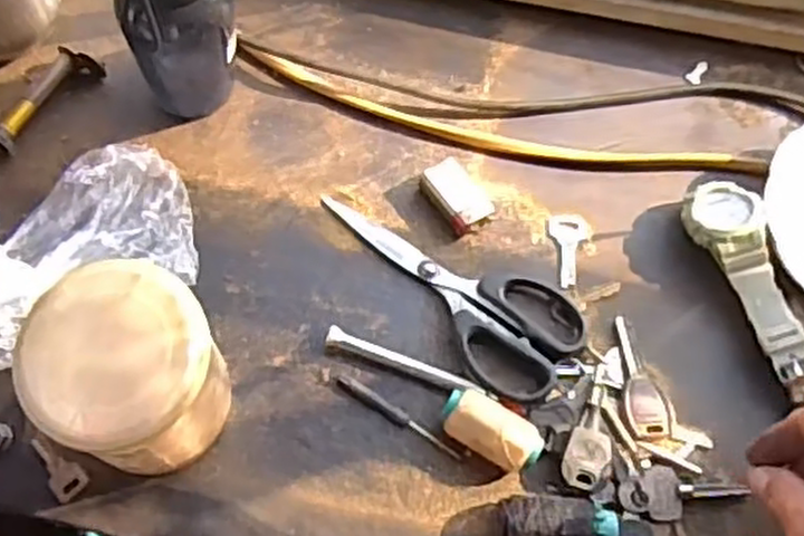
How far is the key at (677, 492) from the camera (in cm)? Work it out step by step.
Edge pixels: (649, 517), (742, 484)
Actual span ≈ 5.3 cm
Span in pixels = √((742 − 649)² + (517 − 484)²) = 99 px
Focal length ≈ 850 px
Distance = focal length × actual span / span in pixels = 850 × 5.3 / 99 = 45.5 cm
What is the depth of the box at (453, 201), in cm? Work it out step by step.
Edge pixels: (432, 165), (480, 225)
Actual span ≈ 4.7 cm
Span in pixels = √((480 − 432)² + (225 − 165)²) = 77 px
Distance = focal length × actual span / span in pixels = 850 × 4.7 / 77 = 51.9 cm
